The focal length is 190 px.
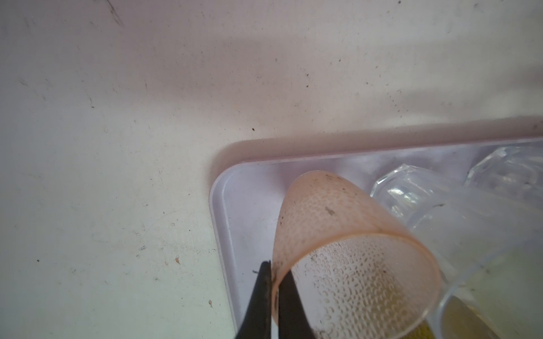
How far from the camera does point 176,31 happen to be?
0.412 feet

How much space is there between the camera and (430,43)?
129 mm

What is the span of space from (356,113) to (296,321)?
0.131 meters

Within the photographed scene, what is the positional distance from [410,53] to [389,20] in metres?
0.026

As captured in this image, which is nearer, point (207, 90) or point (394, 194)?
point (207, 90)

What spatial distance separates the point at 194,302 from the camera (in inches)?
8.26

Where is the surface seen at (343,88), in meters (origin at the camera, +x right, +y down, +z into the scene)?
(0.052, -0.053, 0.138)

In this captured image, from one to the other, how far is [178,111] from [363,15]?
14.2 cm

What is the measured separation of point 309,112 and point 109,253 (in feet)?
0.740

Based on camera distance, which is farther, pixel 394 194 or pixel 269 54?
pixel 394 194

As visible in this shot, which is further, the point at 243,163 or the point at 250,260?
the point at 250,260

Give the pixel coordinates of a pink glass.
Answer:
(338, 249)

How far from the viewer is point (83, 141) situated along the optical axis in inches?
5.84

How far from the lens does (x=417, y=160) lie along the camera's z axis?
155 mm

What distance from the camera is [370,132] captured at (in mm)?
149

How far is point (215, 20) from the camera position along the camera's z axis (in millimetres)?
124

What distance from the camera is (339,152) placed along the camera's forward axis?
152mm

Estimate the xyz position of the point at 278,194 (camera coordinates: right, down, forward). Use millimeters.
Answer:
(5, 22, 163)
